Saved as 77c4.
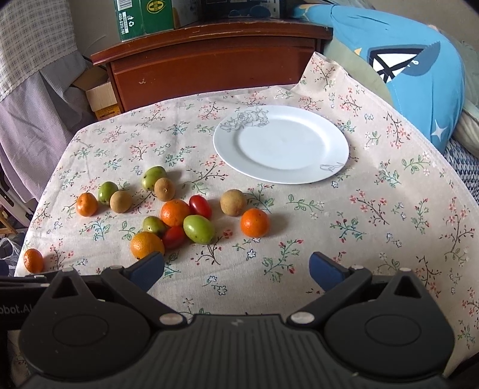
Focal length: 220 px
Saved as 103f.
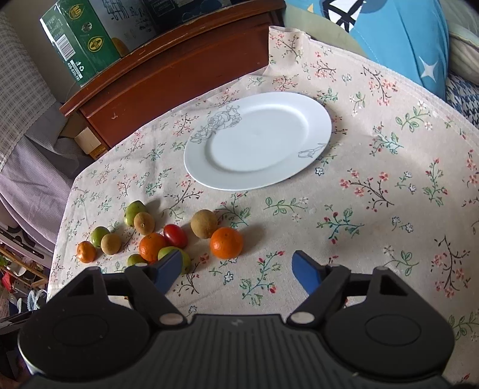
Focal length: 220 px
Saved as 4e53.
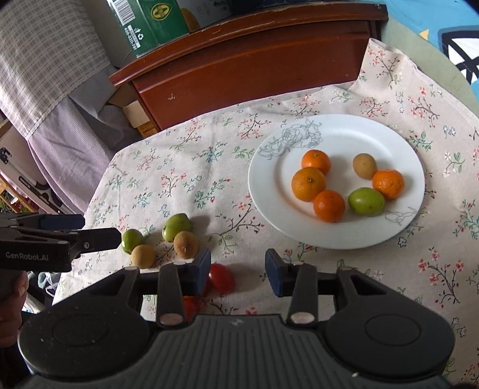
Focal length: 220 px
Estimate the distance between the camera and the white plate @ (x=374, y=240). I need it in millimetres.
about 164 millimetres
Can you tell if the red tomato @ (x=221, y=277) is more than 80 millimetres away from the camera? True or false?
true
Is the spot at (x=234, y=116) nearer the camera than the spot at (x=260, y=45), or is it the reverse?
the spot at (x=260, y=45)
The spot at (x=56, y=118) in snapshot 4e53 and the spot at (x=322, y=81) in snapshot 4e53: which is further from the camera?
the spot at (x=56, y=118) in snapshot 4e53
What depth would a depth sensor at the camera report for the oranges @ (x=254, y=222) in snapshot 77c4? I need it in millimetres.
about 218 millimetres
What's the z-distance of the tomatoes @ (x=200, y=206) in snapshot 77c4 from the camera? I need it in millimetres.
about 242 millimetres
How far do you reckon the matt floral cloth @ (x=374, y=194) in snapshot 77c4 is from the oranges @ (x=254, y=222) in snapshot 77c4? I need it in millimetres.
about 174 millimetres
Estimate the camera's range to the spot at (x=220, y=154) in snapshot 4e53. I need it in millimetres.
about 325 millimetres
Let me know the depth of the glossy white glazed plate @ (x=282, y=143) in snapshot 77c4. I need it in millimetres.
about 328 millimetres
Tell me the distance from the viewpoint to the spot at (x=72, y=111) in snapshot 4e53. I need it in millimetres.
about 440 millimetres
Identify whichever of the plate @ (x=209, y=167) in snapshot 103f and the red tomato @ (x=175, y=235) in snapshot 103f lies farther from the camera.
the plate
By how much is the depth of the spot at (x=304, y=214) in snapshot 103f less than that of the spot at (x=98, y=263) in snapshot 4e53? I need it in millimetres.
63 millimetres
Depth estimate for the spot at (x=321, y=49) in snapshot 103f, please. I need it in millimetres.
about 244 millimetres
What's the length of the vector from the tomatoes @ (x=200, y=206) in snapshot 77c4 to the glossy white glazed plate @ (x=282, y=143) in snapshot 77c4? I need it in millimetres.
about 166 millimetres
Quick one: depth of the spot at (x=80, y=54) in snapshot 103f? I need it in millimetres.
about 270 millimetres
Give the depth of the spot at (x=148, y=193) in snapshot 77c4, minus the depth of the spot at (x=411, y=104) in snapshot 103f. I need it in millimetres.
125 millimetres
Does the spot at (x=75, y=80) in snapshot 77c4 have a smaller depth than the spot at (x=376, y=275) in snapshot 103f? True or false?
false
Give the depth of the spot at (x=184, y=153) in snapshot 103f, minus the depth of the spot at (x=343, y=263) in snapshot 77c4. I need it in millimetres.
138 millimetres
